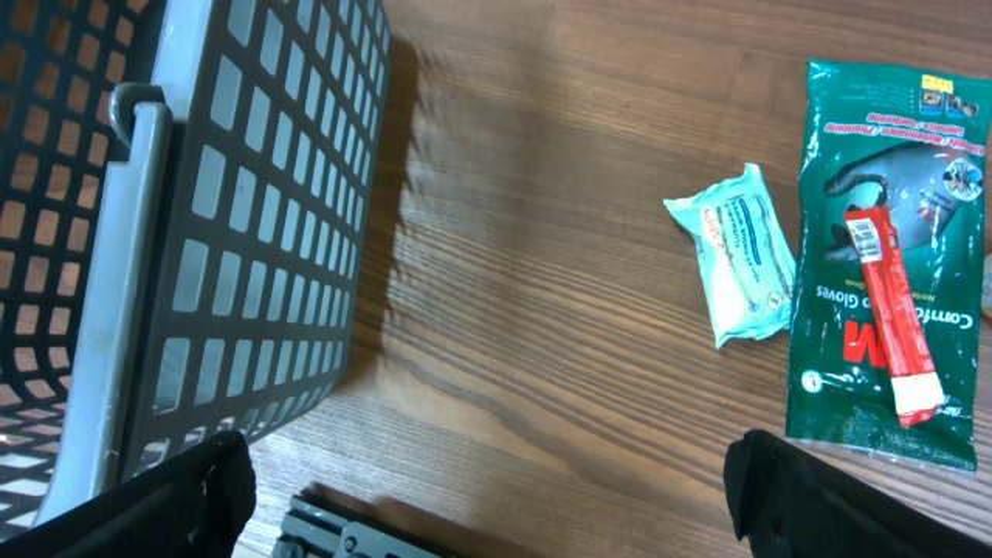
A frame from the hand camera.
The red stick packet at (918, 389) is positioned to the gripper's right.
The lateral correction needed for the small teal packet at (729, 219) is to the right.
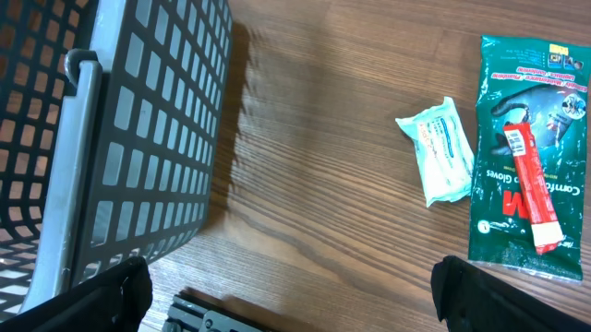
The grey basket at (134, 150) is positioned to the gripper's left.
The lateral correction needed for the small teal packet at (434, 129) is to the right.
